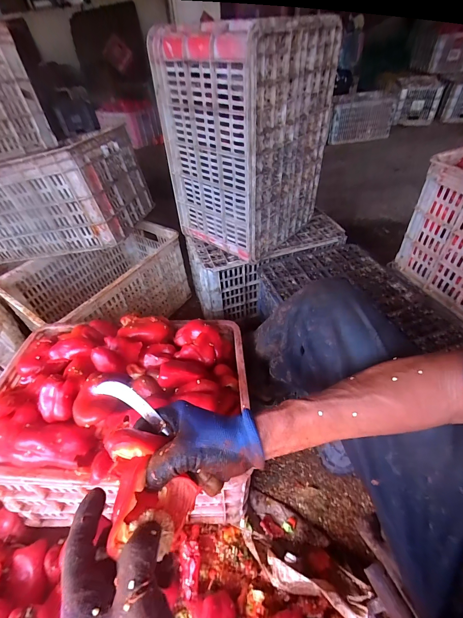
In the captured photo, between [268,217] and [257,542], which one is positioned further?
[268,217]

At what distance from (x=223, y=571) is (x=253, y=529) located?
95 mm

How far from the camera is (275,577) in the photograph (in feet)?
1.780

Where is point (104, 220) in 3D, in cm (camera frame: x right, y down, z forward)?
(-36.8, -25.6, 83.3)

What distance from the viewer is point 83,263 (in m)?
1.162

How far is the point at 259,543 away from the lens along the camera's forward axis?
1.983 ft

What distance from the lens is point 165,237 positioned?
3.517 feet

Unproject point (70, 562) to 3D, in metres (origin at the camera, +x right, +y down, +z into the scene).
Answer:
(-0.132, 0.207, 0.235)

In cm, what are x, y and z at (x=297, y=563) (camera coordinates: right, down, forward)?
(12.5, 48.1, 54.4)

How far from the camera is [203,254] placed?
0.936m

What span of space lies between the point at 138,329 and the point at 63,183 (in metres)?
0.483

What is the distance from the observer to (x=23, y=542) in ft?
2.055

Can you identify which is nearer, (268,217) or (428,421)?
(428,421)

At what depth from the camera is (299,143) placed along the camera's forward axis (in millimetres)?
742

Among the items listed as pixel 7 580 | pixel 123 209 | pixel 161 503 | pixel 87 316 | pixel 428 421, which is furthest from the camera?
pixel 123 209

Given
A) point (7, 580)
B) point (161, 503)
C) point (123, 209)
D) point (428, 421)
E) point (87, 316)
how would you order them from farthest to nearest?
point (123, 209) → point (87, 316) → point (7, 580) → point (428, 421) → point (161, 503)

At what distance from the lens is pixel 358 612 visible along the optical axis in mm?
515

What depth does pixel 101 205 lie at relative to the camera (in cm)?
81.8

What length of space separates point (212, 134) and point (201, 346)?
49.6 cm

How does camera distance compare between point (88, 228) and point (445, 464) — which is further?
point (88, 228)

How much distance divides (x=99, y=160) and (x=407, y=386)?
922 mm

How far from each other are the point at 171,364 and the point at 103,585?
341mm

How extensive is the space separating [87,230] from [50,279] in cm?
35.3
